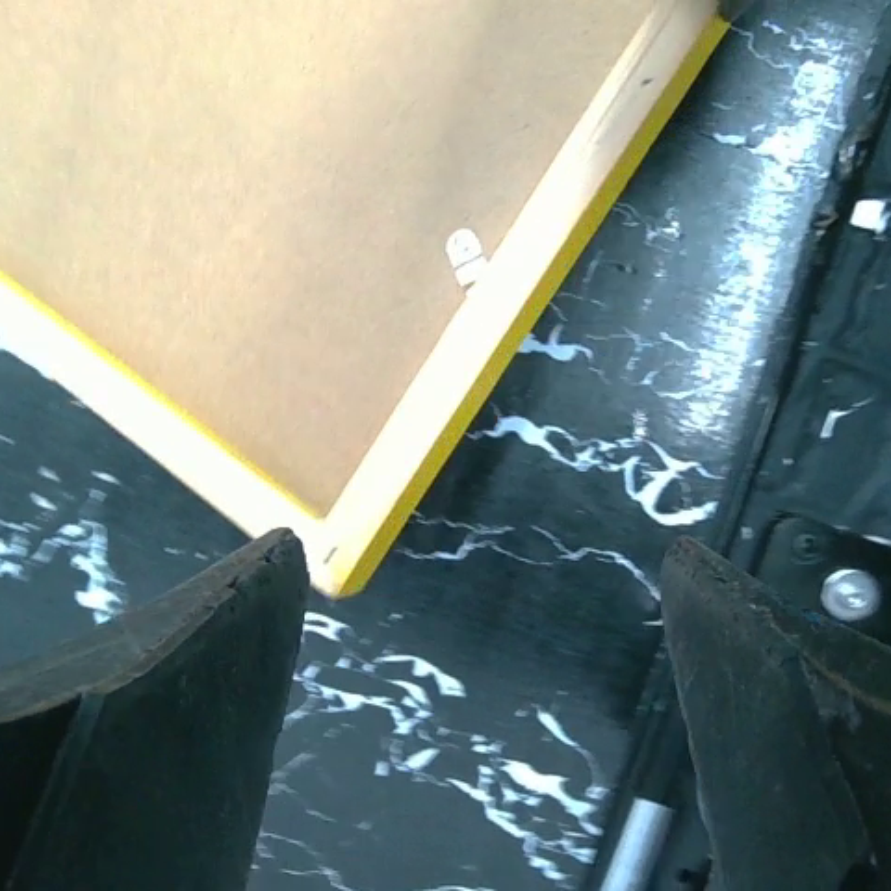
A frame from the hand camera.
<question>Hey, is the small metal clip at (464, 247) within 20 cm of your fingertips right now?</question>
<answer>Yes.</answer>
